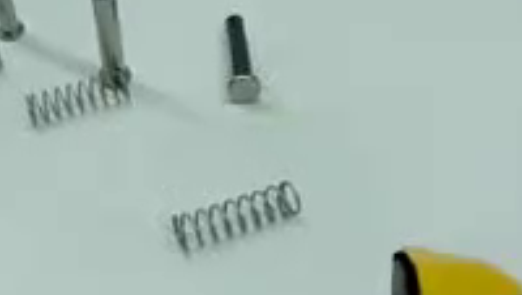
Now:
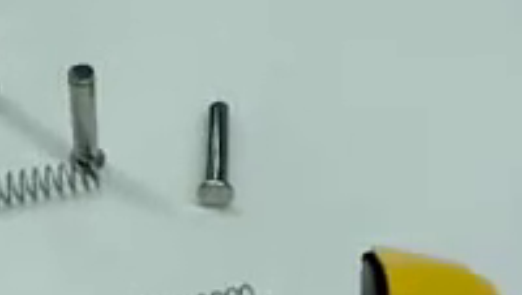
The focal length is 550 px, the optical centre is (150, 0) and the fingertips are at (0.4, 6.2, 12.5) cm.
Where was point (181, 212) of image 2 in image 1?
[213, 115]
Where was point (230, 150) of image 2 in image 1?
[252, 56]
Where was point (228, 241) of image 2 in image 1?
[262, 139]
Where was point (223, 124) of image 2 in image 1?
[240, 35]
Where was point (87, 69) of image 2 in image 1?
out of view
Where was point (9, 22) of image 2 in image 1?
out of view
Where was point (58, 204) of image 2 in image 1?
[93, 117]
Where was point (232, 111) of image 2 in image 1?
[248, 23]
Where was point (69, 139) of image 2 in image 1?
[96, 59]
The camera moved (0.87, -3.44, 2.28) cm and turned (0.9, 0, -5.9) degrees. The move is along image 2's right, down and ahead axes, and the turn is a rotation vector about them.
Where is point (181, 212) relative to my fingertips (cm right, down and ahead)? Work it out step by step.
Same point in image 1: (213, 115)
Lens distortion: too large to triangulate
Depth by eye: about 23.5 cm
Right of the camera: about 1.4 cm
Down from the camera: about 9.6 cm
Offset = (right, down, depth) - fingertips = (1.4, 9.6, 23.5) - (0.4, 6.2, 12.5) = (1.0, 3.4, 11.0) cm
Is that point where the fingertips would close? no
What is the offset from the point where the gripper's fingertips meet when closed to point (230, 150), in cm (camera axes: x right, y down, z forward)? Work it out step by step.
Same point in image 1: (252, 56)
Lens distortion: small
Corrected for the turn = (252, 56) rotated by (-0.9, 0, 5.9) degrees = (245, 75)
Disparity in y = 75 - 150 = -75 px
Pixels from centre = 75 - 0 = 75 px
Depth = (focal length * move down - pixels from centre * move ahead) / disparity = (550 * (-3.44) - 75 * 2.28) / (-75) = (-1892 - 171) / (-75) = -2063 / (-75) = 27.5 cm
Right of the camera: about 4.1 cm
Down from the camera: about 7.7 cm
Offset = (right, down, depth) - fingertips = (4.1, 7.7, 27.5) - (0.4, 6.2, 12.5) = (3.7, 1.5, 15.0) cm
Is that point where the fingertips would close? no
